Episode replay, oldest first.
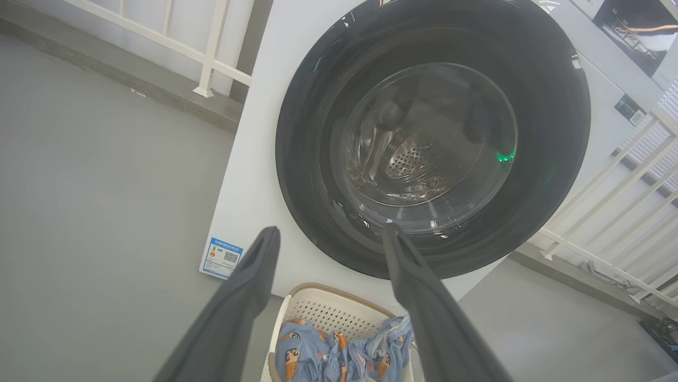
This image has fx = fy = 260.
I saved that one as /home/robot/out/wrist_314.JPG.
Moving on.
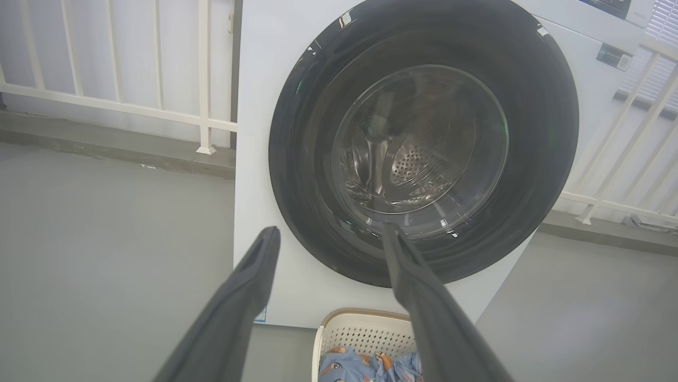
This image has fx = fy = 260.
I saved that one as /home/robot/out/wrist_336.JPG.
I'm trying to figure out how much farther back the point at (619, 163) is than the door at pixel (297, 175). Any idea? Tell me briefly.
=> Roughly 84.6cm farther from the camera.
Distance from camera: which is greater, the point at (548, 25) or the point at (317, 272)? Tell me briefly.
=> Probably the point at (317, 272).
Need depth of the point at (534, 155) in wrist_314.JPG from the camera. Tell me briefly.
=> The point at (534, 155) in wrist_314.JPG sits about 39.6cm away.
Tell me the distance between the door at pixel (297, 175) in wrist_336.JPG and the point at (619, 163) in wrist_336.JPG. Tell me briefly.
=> About 170.4cm.
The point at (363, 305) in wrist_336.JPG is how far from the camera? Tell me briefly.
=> 56.9cm or so.
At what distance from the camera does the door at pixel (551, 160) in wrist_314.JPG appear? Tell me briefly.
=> 39.0cm, roughly.
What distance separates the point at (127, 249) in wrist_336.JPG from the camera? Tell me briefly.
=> The camera is 73.0cm from the point at (127, 249) in wrist_336.JPG.
